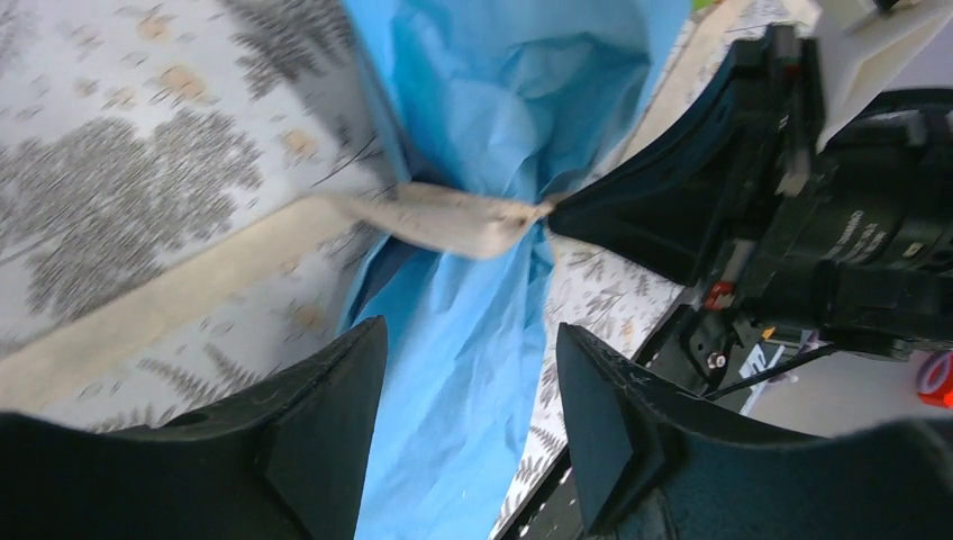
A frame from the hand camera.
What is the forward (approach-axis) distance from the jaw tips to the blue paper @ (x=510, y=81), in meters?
Around 0.137 m to go.

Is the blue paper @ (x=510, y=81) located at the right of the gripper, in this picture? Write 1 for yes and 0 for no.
1

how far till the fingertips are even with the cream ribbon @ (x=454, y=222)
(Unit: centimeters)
Approximately 9.1 cm.

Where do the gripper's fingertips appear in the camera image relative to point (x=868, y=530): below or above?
In the camera image, the gripper's fingertips are above point (x=868, y=530).

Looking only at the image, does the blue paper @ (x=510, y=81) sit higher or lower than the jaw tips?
The blue paper @ (x=510, y=81) is higher in the image.

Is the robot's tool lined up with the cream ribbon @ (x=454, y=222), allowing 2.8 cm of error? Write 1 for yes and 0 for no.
0

